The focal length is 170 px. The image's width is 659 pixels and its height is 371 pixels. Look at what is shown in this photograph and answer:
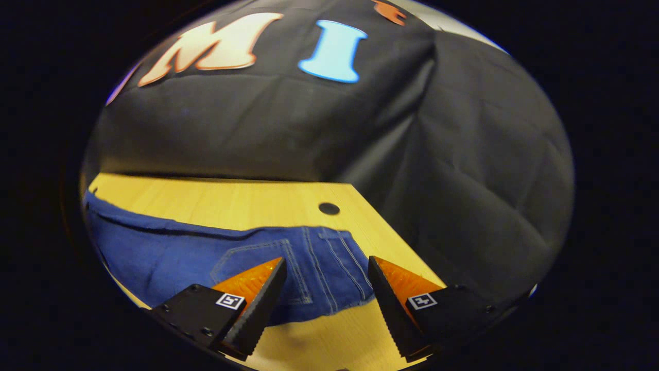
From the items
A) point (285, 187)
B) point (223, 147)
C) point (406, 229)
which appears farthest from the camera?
point (406, 229)

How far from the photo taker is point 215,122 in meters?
0.271

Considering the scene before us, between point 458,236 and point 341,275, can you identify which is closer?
point 341,275

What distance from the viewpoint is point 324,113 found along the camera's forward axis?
388mm

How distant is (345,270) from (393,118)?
566 millimetres

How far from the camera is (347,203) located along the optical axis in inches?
18.50

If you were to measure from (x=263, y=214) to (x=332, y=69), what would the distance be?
433 mm

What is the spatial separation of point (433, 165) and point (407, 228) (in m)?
0.373

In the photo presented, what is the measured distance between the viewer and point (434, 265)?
0.617 m

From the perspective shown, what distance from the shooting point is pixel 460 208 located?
0.523 m

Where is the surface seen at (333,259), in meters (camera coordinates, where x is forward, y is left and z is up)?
(0.250, -0.005, -0.132)

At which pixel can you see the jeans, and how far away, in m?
[309, 273], 0.215 m

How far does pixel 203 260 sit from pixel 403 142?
0.767 m

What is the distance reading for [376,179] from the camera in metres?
0.677

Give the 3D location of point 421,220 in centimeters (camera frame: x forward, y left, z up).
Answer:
(67.5, -42.9, -16.3)

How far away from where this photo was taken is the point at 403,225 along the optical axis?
76.0 centimetres

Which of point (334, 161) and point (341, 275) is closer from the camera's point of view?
point (341, 275)

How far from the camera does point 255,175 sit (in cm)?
42.0

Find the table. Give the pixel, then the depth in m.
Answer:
[231,203], 0.323 m
